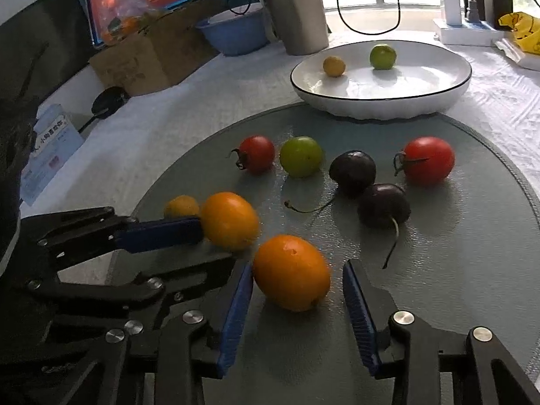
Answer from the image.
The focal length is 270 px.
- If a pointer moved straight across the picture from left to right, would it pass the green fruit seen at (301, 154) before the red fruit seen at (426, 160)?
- Yes.
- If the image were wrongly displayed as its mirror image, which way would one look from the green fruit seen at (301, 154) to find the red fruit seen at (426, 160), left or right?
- Left.
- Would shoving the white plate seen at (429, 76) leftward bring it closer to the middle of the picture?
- Yes.
